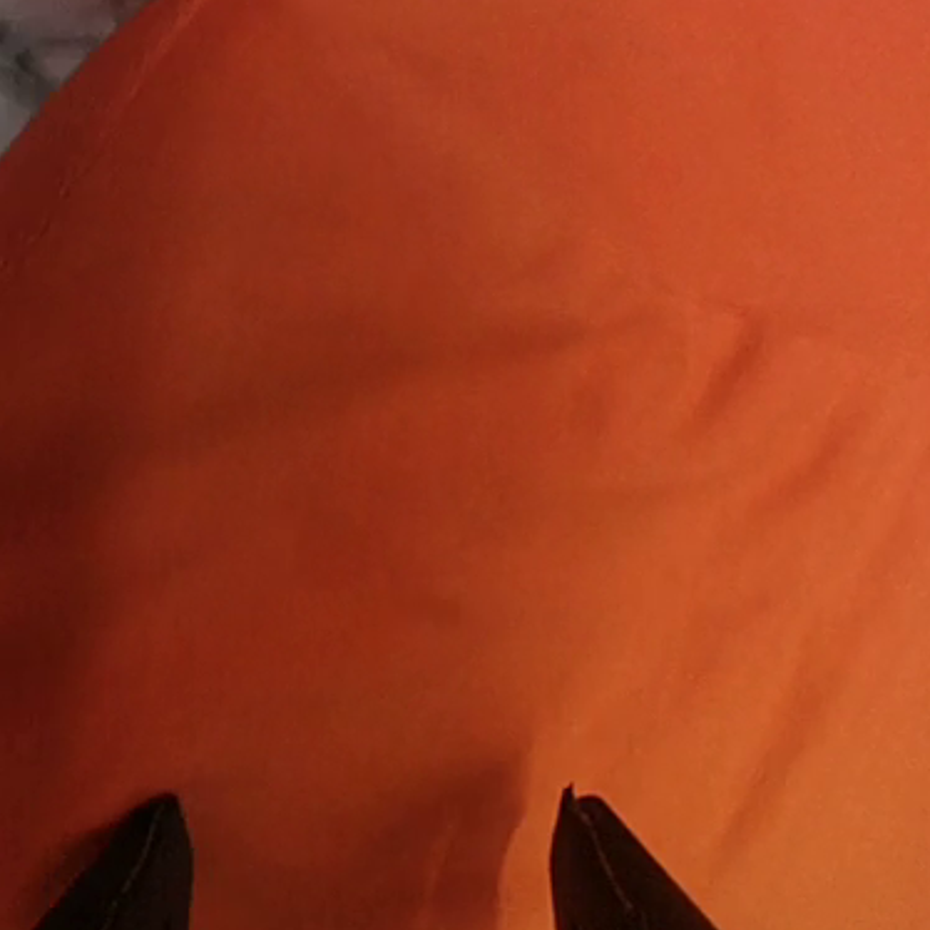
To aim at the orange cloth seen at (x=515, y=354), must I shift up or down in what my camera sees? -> Up.
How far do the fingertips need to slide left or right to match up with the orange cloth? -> Right by 1.8 centimeters.
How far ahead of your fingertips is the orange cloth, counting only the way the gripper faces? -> 3.4 centimeters.
